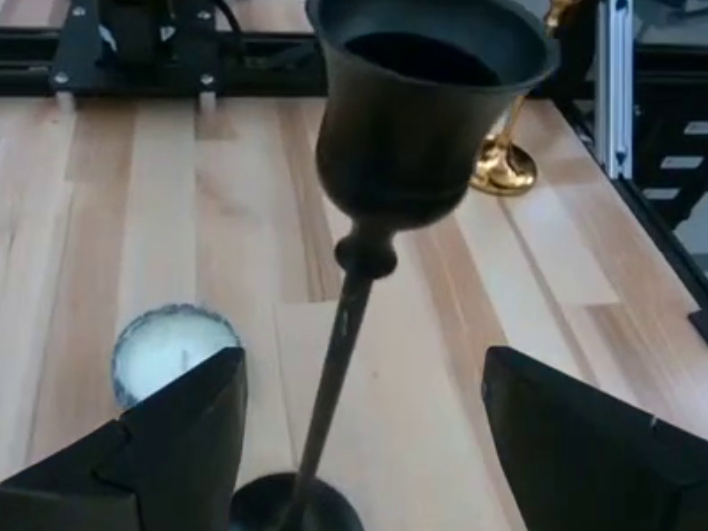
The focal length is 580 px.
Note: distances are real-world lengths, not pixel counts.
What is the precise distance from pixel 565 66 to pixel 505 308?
0.885ft

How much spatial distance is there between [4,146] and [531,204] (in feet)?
1.262

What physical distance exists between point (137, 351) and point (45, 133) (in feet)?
0.782

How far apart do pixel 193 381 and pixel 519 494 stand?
0.055m

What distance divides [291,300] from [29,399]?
148 millimetres

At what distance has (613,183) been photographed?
0.464m

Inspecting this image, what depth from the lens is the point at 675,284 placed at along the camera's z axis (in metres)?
0.397

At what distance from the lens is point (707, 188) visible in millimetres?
636

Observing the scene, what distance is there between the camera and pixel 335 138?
0.077m

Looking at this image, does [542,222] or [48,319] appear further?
[542,222]

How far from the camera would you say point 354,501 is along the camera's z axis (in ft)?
0.868

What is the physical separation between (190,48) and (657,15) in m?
1.753

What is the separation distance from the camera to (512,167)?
0.449 meters

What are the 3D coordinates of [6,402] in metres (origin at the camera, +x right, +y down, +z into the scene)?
(-0.171, 0.068, 0.268)

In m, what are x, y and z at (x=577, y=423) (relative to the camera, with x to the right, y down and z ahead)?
(0.029, 0.021, 0.076)

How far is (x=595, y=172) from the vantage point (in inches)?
18.57

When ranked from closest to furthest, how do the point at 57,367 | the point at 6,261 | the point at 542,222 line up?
1. the point at 57,367
2. the point at 6,261
3. the point at 542,222

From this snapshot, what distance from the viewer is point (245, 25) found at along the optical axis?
0.550m

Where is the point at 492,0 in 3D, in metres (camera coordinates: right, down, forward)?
(0.019, -0.036, 0.080)

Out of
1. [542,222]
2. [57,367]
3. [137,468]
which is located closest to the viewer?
[137,468]

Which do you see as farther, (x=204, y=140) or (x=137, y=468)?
(x=204, y=140)

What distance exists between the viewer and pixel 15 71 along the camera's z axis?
1.407 ft

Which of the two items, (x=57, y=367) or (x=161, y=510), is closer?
(x=161, y=510)
